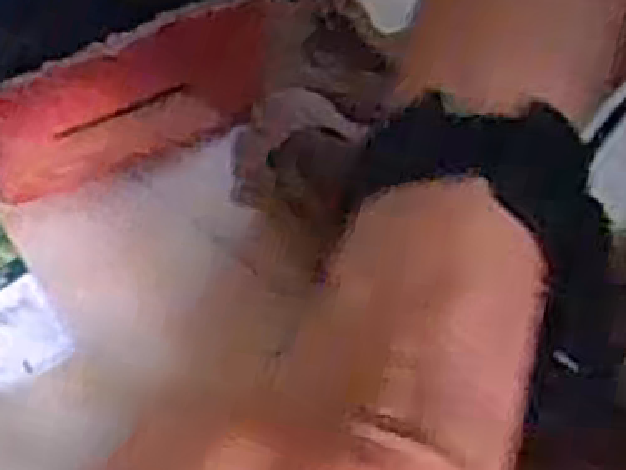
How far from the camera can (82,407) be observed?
2.039 feet

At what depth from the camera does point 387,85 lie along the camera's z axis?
635 millimetres

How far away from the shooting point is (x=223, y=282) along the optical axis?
641mm

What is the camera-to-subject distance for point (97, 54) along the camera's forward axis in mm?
485

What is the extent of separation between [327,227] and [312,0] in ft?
0.389

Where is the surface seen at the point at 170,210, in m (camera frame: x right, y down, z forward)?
(-0.079, -0.013, 0.651)

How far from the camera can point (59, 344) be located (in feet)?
2.041

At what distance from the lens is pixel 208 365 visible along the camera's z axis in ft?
2.061

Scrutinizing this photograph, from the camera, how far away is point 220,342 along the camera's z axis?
0.632 meters

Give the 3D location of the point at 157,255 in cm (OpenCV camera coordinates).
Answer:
(-8.5, 1.1, 64.2)

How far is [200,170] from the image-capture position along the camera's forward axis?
0.659 metres

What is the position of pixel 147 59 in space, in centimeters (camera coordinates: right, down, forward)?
(-7.1, -7.5, 50.5)

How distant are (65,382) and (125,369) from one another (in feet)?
0.106

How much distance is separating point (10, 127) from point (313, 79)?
6.79 inches

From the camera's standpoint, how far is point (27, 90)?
494mm
